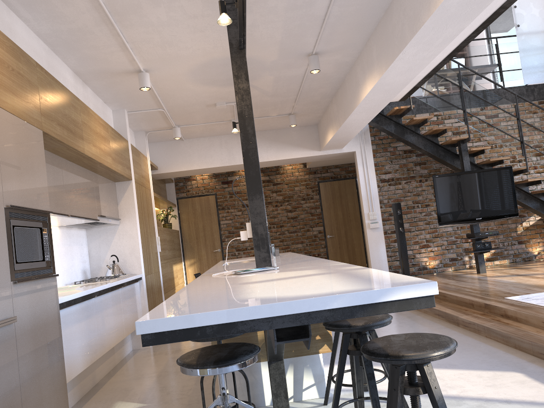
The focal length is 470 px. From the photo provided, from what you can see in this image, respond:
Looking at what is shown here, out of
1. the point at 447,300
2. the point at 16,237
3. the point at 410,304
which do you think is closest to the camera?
the point at 410,304

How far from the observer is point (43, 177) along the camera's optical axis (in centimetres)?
308

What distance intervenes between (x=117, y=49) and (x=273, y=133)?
3931 millimetres

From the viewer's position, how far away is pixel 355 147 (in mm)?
7793

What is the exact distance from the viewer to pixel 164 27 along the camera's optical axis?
3.78 metres

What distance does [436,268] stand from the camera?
7729 millimetres

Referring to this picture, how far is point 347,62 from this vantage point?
5067mm

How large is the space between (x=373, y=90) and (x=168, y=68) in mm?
2033

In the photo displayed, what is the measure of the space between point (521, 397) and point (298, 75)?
12.5 ft

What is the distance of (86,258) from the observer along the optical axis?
5474 mm

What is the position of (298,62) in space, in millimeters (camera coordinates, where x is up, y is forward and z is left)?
(1544, 4903, -274)

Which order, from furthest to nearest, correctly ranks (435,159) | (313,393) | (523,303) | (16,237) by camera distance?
(435,159) > (523,303) > (313,393) > (16,237)

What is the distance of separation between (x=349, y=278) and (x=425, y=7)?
93.2 inches

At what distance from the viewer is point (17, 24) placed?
10.9 feet

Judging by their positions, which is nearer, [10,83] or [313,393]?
[10,83]

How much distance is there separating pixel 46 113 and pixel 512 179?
20.5 ft

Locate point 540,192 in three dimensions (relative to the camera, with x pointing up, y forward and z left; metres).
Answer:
(0.29, 7.14, -4.07)

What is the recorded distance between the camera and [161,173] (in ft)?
24.9

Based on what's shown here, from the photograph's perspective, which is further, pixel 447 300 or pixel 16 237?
pixel 447 300

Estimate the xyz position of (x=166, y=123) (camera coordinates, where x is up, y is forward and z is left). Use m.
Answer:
(1.22, 6.57, 1.47)

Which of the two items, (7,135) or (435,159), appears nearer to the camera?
(7,135)

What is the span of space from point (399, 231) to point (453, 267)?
4.07ft

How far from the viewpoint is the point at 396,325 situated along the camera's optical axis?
5041 millimetres
